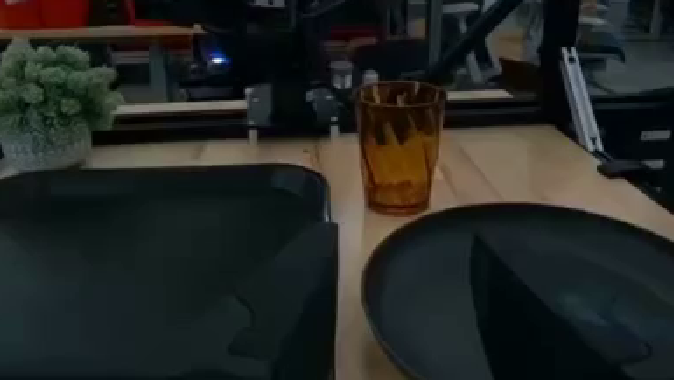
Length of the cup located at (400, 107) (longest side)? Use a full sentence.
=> Taking its longest dimension, the cup located at (400, 107) measures about 0.128 metres.
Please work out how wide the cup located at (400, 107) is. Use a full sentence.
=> Width-wise, the cup located at (400, 107) comes in at 0.072 metres.
